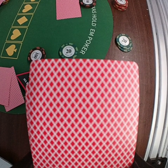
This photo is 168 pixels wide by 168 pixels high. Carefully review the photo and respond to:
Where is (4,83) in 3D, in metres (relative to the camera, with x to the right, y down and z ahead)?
(-0.183, -0.002, 0.230)

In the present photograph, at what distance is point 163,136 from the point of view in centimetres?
23.8

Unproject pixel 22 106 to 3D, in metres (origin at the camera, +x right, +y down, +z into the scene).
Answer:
(-0.135, 0.049, 0.232)

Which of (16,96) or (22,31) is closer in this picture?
(16,96)

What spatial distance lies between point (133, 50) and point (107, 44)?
6.8 centimetres

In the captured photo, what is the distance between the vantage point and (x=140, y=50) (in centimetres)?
26.4

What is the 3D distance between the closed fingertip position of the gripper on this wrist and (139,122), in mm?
201

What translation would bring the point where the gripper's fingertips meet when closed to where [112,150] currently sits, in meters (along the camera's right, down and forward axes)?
(0.017, -0.019, -0.035)

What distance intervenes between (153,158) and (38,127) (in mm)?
318

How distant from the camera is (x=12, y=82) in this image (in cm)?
22.9

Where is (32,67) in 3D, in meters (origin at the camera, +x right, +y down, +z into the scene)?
(-0.028, -0.009, 0.060)

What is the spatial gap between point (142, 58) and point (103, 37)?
110 millimetres

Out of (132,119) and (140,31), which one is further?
(140,31)

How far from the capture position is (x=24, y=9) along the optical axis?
26.3cm

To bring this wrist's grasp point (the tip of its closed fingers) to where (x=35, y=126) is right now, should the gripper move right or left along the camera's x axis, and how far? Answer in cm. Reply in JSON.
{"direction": "left", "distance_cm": 2.5}

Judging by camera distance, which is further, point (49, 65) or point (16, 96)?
point (16, 96)

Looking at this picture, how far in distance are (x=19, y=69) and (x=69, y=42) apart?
5.15 inches

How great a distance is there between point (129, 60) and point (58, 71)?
0.24 meters

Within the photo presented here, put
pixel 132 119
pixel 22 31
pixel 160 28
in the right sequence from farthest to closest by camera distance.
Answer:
pixel 160 28 → pixel 22 31 → pixel 132 119

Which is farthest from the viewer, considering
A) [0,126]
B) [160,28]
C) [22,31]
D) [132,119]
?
[160,28]

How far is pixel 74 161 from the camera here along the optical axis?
0.181 ft

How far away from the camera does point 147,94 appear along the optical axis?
25.1cm

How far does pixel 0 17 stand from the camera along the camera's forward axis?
0.26 metres

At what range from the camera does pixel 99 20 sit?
0.871 feet

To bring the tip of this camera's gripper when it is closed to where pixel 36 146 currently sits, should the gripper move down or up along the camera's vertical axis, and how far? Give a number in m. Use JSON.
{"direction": "up", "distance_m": 0.021}

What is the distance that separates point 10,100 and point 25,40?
14.7 cm

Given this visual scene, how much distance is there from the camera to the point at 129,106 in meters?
0.06
